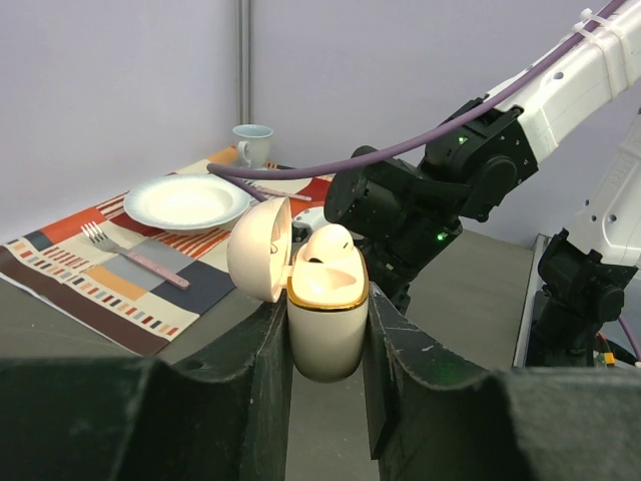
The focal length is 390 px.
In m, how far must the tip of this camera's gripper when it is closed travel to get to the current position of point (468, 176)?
0.209

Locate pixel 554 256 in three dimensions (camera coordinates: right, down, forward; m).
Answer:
(0.269, 0.018, 0.457)

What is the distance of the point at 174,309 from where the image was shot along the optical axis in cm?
50.0

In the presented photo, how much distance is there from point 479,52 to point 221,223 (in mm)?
534

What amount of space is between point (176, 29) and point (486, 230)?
2.422ft

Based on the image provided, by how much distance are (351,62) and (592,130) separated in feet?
1.517

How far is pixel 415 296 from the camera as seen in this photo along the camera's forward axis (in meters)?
0.576

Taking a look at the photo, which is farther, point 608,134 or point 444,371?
point 608,134

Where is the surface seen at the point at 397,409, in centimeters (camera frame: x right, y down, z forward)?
(1.2, 2.9, 6.8)

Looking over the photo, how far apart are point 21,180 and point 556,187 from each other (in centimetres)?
90.7

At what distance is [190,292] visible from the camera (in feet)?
1.742

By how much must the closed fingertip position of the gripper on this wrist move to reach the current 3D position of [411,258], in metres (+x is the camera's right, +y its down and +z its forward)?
(0.077, -0.004, 0.207)

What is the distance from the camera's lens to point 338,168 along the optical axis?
0.312 metres

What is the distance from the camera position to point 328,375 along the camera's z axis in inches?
4.21

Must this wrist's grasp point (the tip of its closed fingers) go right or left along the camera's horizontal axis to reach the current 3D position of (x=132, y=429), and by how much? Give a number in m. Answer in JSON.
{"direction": "left", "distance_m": 0.019}

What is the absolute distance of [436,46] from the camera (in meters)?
0.711

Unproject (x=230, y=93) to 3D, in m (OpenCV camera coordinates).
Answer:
(-0.226, -0.351, 0.929)

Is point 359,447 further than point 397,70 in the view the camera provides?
No

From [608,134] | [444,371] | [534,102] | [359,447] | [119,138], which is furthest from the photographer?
[119,138]

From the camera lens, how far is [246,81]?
0.936 m

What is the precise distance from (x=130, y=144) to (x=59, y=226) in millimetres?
211

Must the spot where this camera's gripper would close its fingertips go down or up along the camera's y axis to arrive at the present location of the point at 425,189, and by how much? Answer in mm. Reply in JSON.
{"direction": "up", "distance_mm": 61}

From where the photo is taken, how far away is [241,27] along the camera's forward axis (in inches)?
34.32

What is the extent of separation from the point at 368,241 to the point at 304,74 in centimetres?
60.4

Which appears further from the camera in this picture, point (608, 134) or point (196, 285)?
point (608, 134)

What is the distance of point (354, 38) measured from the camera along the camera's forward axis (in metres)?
0.778

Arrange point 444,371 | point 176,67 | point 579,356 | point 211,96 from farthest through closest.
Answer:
point 211,96, point 176,67, point 579,356, point 444,371
